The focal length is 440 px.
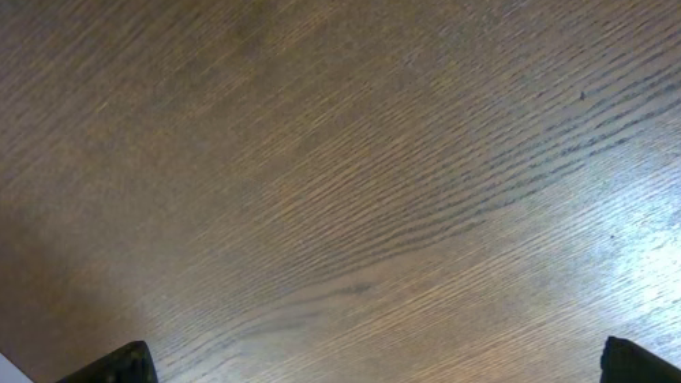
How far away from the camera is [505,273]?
248mm

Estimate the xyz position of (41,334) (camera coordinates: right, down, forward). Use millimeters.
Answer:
(-205, 99, 313)

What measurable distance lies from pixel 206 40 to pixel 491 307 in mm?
216

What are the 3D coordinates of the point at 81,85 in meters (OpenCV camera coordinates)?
(-0.140, -0.058, 0.249)

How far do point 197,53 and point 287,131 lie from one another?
0.06m

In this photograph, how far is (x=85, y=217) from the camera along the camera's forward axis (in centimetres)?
27.6

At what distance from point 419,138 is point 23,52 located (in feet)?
0.71

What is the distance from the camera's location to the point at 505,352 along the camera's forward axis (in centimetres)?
26.4

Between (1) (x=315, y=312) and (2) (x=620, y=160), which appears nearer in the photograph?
(2) (x=620, y=160)

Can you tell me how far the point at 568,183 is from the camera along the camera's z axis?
0.23 m

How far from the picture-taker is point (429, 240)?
248mm

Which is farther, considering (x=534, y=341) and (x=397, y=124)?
(x=534, y=341)

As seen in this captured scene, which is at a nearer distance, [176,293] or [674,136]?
[674,136]

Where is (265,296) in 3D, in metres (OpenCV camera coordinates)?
(-0.046, 0.065, 0.276)

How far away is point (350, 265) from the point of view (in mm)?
260

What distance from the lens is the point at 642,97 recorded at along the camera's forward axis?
207 millimetres

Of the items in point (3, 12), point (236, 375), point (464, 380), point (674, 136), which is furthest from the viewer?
point (236, 375)

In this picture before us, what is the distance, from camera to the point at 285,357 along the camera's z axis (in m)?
0.29

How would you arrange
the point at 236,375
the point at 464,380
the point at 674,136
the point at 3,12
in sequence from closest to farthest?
the point at 674,136
the point at 3,12
the point at 464,380
the point at 236,375

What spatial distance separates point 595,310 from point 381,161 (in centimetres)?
15.3

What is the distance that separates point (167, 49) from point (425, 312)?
0.672 ft

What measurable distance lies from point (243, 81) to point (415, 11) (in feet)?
0.31

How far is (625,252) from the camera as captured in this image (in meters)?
0.23
